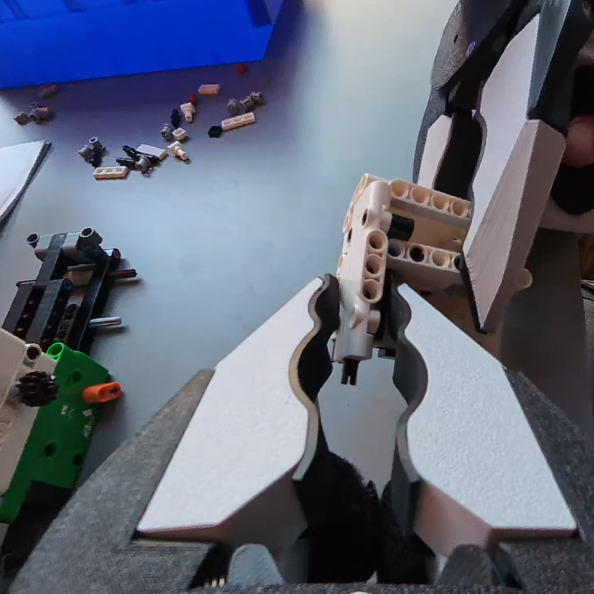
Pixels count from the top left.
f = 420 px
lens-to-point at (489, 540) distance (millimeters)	56
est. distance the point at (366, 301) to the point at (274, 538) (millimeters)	72
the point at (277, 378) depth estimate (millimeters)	93
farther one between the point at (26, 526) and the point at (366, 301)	point at (26, 526)
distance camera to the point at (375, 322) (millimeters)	122
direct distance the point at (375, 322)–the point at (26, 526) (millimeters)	170
